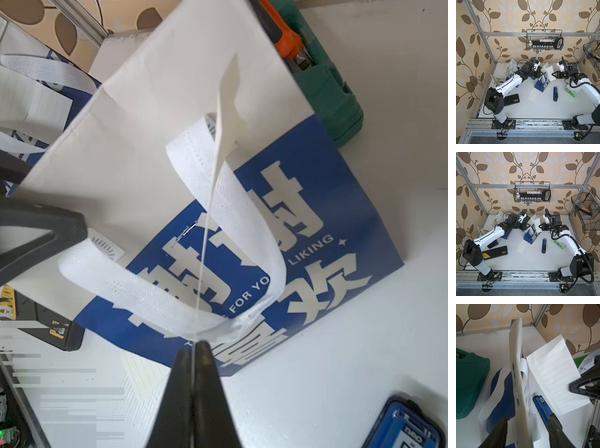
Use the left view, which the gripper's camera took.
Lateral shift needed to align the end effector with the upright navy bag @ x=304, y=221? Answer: right by 72 millimeters
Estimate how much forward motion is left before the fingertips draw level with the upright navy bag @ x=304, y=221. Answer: 95 millimeters
